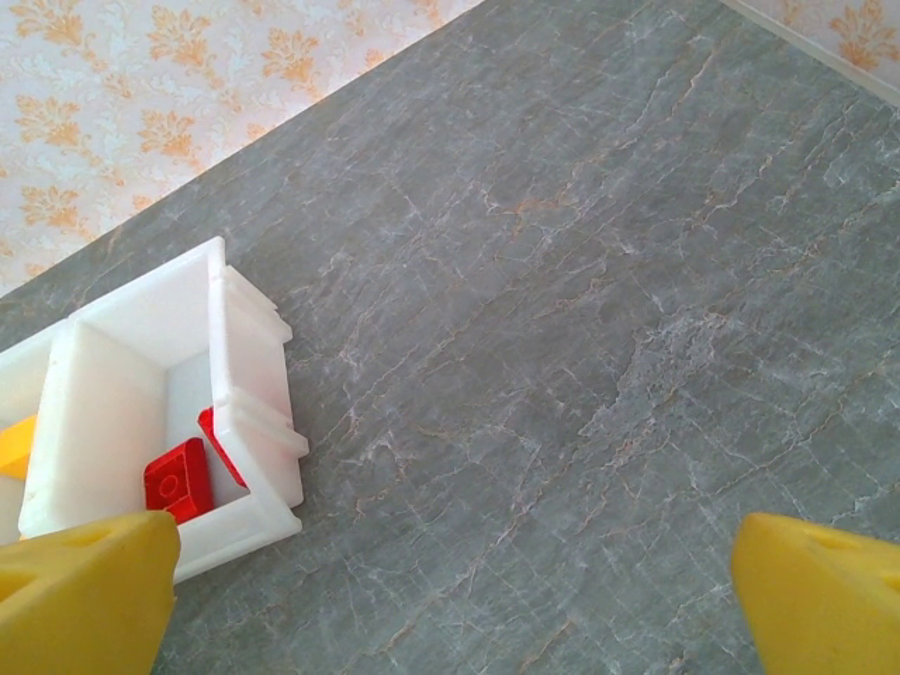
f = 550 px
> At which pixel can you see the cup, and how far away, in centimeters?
Cup not found
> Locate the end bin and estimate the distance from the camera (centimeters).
x=260, y=422, 29.2 centimeters
